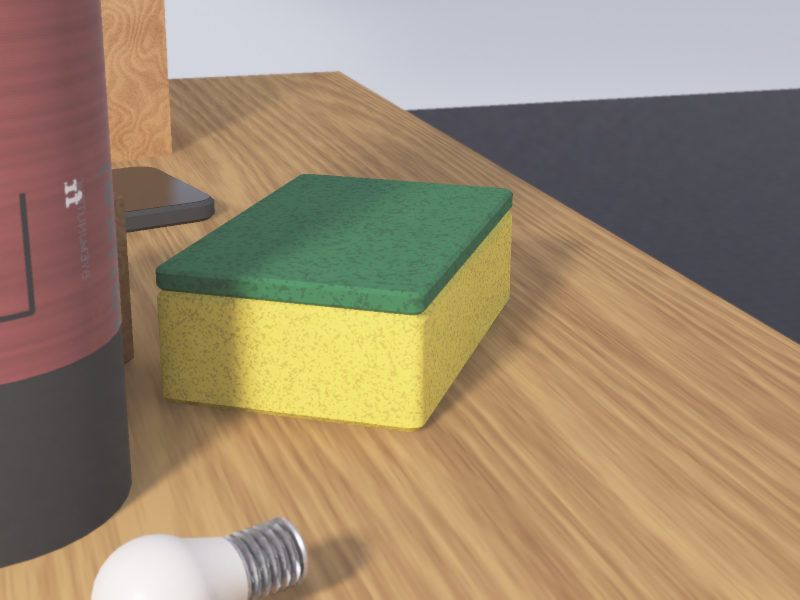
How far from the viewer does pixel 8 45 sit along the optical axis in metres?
0.250

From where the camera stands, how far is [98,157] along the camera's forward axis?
27.8 cm

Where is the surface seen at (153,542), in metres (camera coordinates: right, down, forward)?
(-0.044, 0.043, 0.241)

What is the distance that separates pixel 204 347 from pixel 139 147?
1.000 feet

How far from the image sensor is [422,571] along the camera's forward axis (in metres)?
0.277

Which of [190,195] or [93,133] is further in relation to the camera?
[190,195]

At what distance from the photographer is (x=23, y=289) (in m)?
0.264

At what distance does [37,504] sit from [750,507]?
156 mm

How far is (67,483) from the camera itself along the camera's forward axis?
0.928ft

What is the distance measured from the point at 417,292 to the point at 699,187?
3.862m

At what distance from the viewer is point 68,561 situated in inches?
11.03

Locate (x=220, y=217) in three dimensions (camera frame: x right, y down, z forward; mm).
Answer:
(-71, -33, 537)

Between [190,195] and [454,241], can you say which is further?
[190,195]

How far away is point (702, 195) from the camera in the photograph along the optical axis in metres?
3.978

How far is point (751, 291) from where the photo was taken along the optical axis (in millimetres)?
3127

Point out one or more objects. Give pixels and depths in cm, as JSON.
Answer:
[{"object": "bulb", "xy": [206, 566], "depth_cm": 24.2}]

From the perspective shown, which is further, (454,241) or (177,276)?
(454,241)
